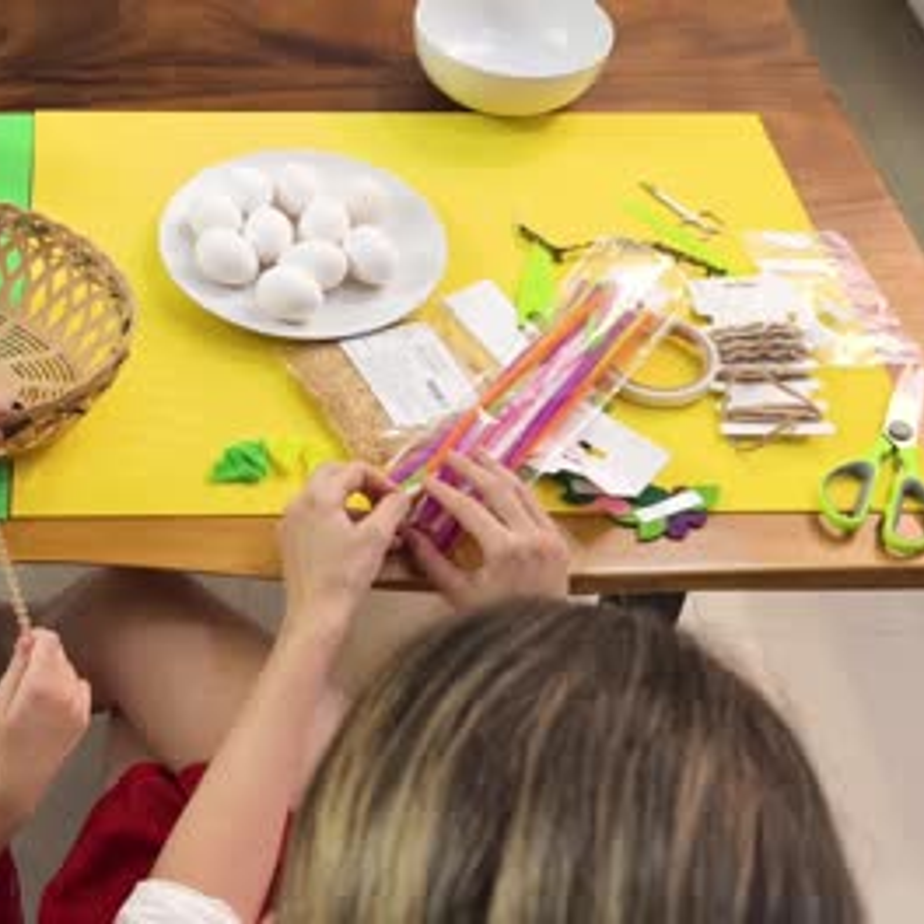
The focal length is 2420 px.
lens-to-spot at (495,484) distance: 163 cm
dist the green scissors at (904,481) to the plastic packet at (554,376): 25 cm
Distance (the white plate at (348,295), the spot at (495,484)): 23 cm
real distance the spot at (120,50) to the spot at (614,264): 46 cm
depth reading for the white plate: 179 cm
the plastic packet at (554,376) distance to camera: 170 cm
the green scissors depth: 167 cm
